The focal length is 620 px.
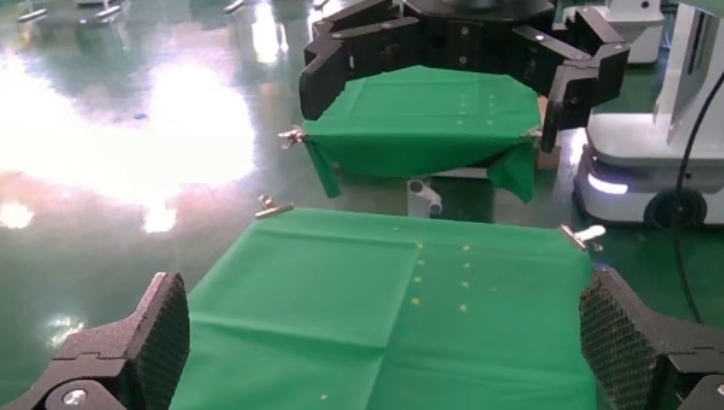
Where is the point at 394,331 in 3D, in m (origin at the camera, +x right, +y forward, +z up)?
(0.043, 0.822, -0.170)

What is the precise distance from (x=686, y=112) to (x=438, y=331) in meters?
1.354

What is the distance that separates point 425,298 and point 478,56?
0.619 meters

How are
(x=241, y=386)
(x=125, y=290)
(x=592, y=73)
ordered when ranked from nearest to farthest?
(x=592, y=73) → (x=241, y=386) → (x=125, y=290)

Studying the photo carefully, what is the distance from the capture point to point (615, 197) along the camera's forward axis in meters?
1.877

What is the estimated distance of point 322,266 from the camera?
0.947 meters

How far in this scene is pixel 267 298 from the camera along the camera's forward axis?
872 mm

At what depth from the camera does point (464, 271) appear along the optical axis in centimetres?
95.1

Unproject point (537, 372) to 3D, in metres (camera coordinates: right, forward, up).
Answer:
(0.221, 0.768, -0.211)

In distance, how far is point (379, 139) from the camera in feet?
4.635

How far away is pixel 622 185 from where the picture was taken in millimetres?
1874

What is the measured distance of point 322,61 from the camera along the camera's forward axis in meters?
0.271

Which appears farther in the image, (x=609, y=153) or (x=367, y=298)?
(x=609, y=153)

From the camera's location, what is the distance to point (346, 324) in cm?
83.1

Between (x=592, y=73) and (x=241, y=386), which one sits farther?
(x=241, y=386)

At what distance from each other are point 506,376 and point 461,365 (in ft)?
0.187

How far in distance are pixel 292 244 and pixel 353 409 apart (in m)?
0.356

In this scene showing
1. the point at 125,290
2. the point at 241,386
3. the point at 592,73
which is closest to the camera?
the point at 592,73

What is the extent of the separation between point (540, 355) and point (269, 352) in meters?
0.351

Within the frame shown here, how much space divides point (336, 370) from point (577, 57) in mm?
580

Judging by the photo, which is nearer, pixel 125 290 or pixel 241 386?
pixel 241 386

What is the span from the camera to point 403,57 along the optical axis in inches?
12.10

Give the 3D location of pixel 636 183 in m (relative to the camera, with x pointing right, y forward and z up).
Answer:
(0.814, 1.859, 0.060)
